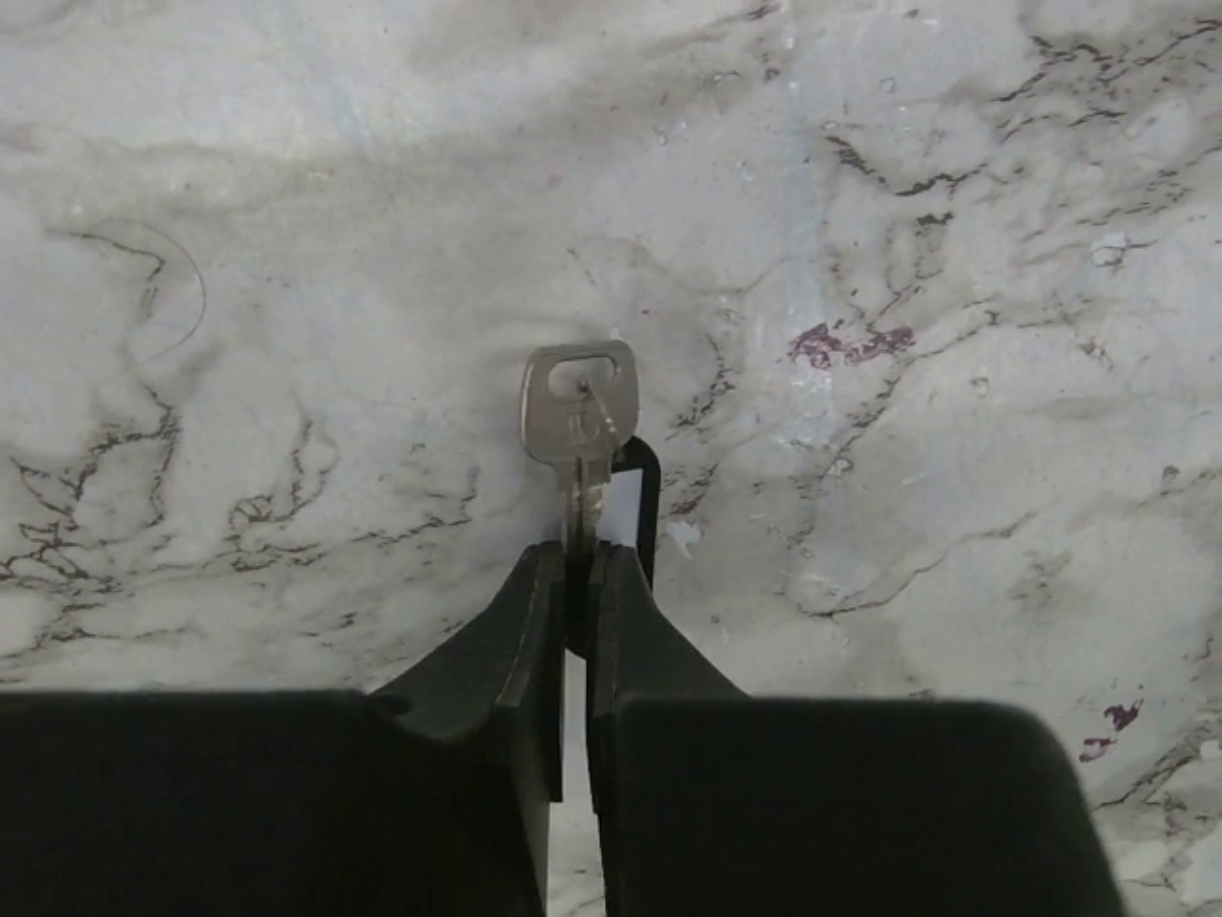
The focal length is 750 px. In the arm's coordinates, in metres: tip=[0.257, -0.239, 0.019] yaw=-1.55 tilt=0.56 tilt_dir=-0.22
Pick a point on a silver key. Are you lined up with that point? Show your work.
Silver key: pixel (575, 434)
Going straight down, the gripper lands at: (580, 549)
Offset right in the image ≈ -0.001 m
Offset up in the image ≈ 0.027 m
Image right, in the arm's axes = (cos(yaw), sin(yaw)) = (cos(-1.55), sin(-1.55)) = (0.021, -1.000)
Image up, in the arm's axes = (-sin(yaw), cos(yaw)) = (1.000, 0.021)
Move = offset right · image right + offset up · image up = -0.001 · (0.021, -1.000) + 0.027 · (1.000, 0.021) = (0.027, 0.002) m
New position = tip + move = (0.257, -0.239) + (0.027, 0.002) = (0.284, -0.237) m
Distance to move = √(0.027² + 0.002²) = 0.027 m
Lined up (within 0.02 m)? 0.027 ≥ 0.02, so no
